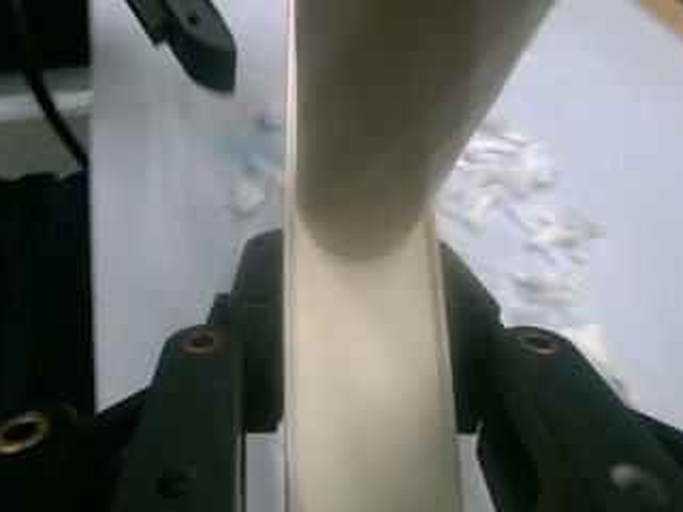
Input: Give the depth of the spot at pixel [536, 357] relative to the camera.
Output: 3 inches
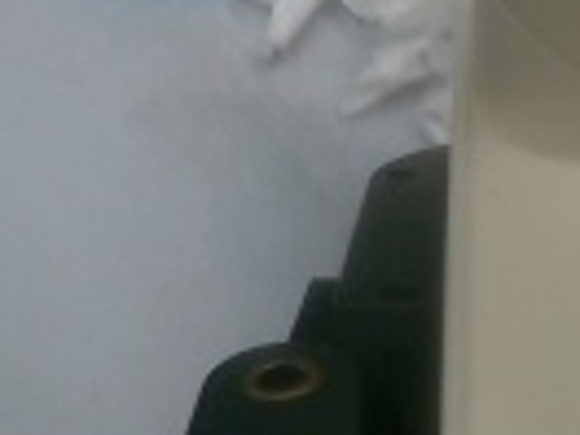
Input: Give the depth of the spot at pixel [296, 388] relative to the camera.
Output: 3 inches
